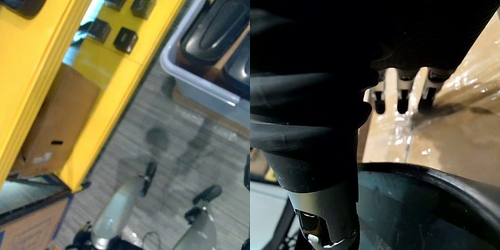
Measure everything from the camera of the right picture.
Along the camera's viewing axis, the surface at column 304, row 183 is 6.6 centimeters out.
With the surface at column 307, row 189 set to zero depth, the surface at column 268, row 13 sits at -2.7 centimeters.
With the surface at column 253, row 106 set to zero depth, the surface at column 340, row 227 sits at 2.7 centimeters.
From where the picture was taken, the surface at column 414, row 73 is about 11.2 centimeters away.
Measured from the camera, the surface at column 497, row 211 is 6.0 centimeters away.
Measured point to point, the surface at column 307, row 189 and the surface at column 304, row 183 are 0.3 centimeters apart.
